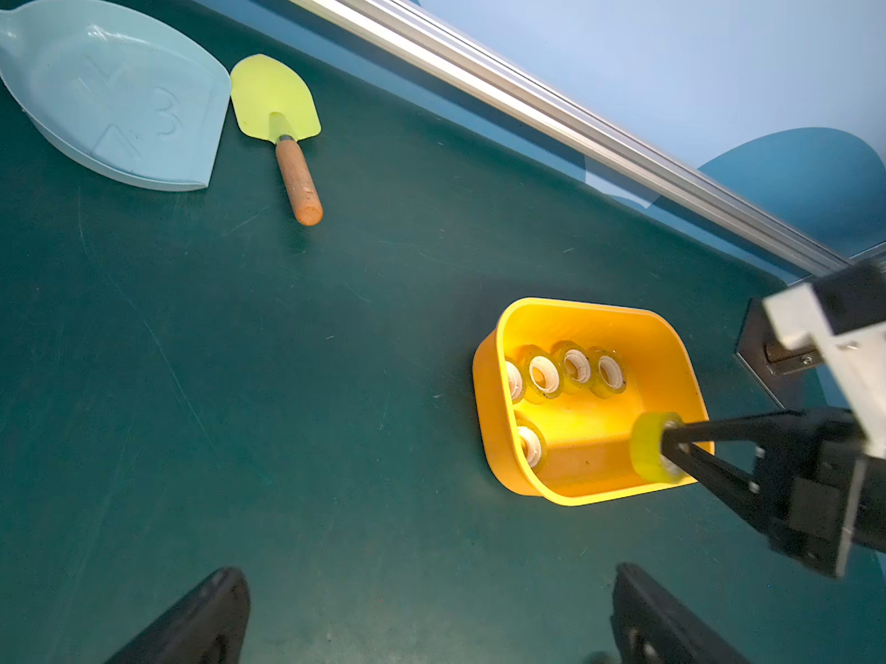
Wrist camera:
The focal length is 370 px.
In gripper coordinates, the offset from the fingertips to the pale blue dustpan at pixel x=121, y=91 is 24.1 centimetres to the left, 12.8 centimetres up and 28.4 centimetres forward.
The lateral move that lines the hand up with the lime trowel at pixel x=276, y=114 is 14.0 centimetres to the left.
In the wrist view, the vertical jog that puts the tool tip in line with the lime trowel at pixel x=276, y=114 is 11.7 centimetres up.
